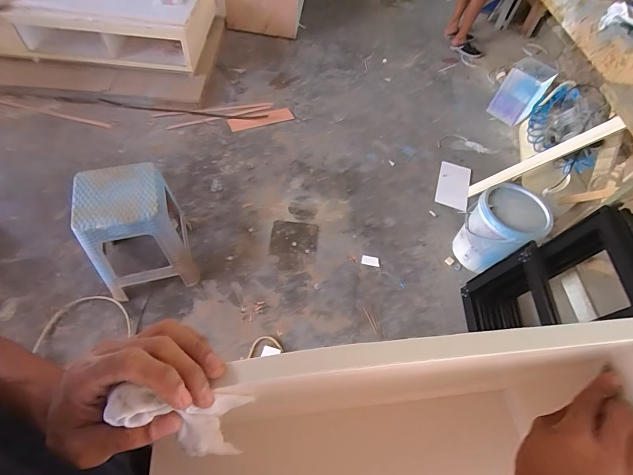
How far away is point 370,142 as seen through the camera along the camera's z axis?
2079 mm

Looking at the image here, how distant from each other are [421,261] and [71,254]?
1.609 m

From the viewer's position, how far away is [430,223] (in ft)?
5.884

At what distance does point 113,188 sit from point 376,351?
1230 millimetres

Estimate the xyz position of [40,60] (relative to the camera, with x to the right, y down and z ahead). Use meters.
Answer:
(-1.675, -1.072, 2.050)

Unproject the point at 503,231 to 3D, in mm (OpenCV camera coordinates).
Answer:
(776, -25, 1402)

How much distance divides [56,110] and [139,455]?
2.239m

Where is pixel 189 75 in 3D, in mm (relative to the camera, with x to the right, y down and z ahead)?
(-795, -1014, 2122)

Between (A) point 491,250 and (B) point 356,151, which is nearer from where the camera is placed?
(A) point 491,250

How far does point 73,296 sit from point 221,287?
60.0 centimetres

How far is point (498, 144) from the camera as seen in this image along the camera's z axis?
2.104 meters

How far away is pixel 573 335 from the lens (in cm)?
27.9

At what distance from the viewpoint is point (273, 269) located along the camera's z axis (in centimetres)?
158.0

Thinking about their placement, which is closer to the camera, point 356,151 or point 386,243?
point 386,243

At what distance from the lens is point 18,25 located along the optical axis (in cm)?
191.1

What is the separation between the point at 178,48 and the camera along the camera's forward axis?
2.182m

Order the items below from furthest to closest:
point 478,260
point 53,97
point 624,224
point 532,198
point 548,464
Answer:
1. point 53,97
2. point 478,260
3. point 532,198
4. point 624,224
5. point 548,464

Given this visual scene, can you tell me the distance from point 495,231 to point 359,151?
0.914 metres

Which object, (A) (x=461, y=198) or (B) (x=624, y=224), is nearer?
(B) (x=624, y=224)

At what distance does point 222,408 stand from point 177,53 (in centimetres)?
252.8

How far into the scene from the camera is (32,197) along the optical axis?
1.645 m

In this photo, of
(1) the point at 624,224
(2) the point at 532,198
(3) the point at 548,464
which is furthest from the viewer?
(2) the point at 532,198

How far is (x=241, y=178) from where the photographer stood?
1844 mm
